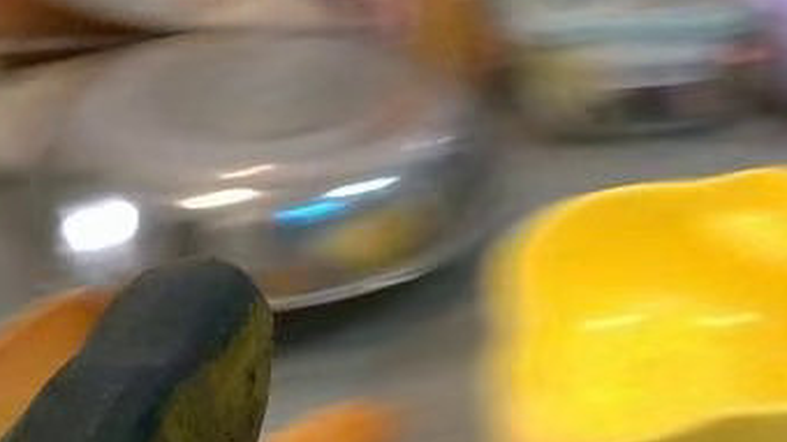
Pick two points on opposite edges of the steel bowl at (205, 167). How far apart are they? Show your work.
Physical size ≈ 15.2 cm
Opposite edges: (47, 164), (489, 175)
Apparent size = √((489 − 47)² + (175 − 164)²) = 442 px
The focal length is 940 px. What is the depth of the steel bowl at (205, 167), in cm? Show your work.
Depth = focal length × physical size / apparent size = 940 × 15.2 / 442 = 32.3 cm
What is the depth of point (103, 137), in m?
0.307
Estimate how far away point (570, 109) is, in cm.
43.2
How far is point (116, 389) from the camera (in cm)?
7.1
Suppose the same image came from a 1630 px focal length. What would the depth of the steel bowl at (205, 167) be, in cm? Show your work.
Depth = focal length × physical size / apparent size = 1630 × 15.2 / 442 = 56.1 cm
